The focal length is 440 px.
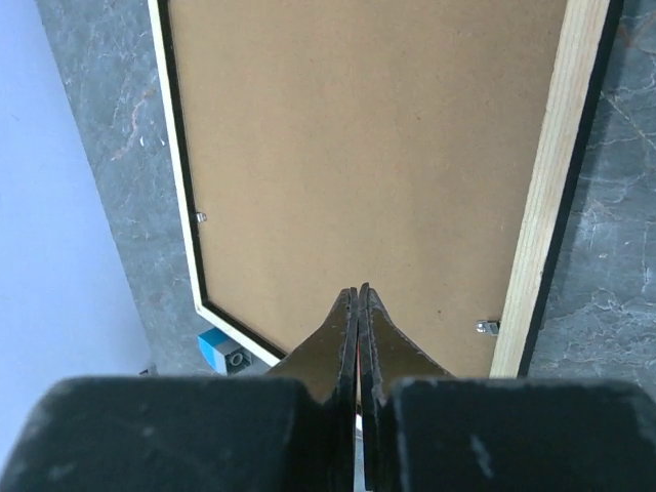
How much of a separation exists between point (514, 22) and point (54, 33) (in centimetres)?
57.1

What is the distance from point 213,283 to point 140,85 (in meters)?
0.206

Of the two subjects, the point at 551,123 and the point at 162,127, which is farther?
the point at 162,127

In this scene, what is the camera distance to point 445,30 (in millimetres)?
213

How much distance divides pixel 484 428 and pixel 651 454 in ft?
0.037

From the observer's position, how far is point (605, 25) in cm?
15.5

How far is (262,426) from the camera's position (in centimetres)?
3.2

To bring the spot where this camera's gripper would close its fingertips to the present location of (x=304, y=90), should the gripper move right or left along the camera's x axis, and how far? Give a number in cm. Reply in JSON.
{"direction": "left", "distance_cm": 2.5}

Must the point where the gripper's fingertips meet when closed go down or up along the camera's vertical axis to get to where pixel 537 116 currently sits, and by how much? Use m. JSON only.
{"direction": "up", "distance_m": 0.076}

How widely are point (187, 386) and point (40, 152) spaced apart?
0.743 m

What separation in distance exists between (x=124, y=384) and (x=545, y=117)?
0.189 metres

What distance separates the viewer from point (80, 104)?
0.574 metres

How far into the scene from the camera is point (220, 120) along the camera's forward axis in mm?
362

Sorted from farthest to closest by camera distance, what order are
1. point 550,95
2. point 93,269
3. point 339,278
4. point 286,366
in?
point 93,269 → point 339,278 → point 550,95 → point 286,366

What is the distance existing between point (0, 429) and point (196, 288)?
422 millimetres

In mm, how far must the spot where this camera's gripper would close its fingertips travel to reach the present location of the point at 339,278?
165

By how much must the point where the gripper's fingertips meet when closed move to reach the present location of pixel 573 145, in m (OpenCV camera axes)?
(0.089, -0.059, 0.023)

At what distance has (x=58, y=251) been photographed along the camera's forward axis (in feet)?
2.224

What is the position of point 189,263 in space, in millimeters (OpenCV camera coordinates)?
(-143, 19, 474)

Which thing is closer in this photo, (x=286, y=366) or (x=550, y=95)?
(x=286, y=366)

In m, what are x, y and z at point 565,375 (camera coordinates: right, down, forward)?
(0.126, 0.069, 0.225)

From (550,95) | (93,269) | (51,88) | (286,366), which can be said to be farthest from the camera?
(93,269)

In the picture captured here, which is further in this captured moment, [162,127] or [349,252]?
[162,127]

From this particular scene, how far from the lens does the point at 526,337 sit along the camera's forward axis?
215mm

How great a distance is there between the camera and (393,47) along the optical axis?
23.7 cm

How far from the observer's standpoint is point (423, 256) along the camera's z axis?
0.835 ft

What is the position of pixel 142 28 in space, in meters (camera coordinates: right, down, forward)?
(-0.165, -0.196, 0.411)
